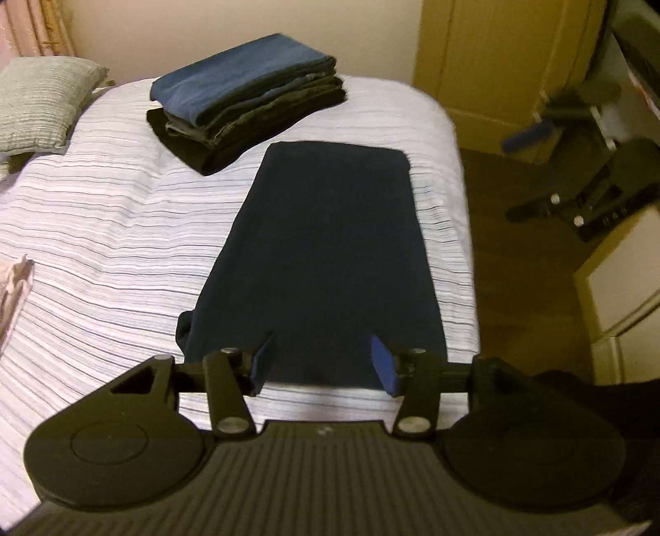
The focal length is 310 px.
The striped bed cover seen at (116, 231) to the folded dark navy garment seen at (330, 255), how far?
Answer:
32.7 centimeters
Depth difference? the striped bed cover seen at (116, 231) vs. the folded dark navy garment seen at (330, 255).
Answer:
6.8 centimeters
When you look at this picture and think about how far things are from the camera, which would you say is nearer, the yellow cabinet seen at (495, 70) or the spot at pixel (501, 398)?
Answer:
The spot at pixel (501, 398)
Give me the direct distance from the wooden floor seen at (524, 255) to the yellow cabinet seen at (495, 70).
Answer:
79.4 centimeters
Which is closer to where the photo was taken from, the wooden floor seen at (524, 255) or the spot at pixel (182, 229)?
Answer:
The spot at pixel (182, 229)
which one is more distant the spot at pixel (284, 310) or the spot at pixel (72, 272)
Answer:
The spot at pixel (72, 272)
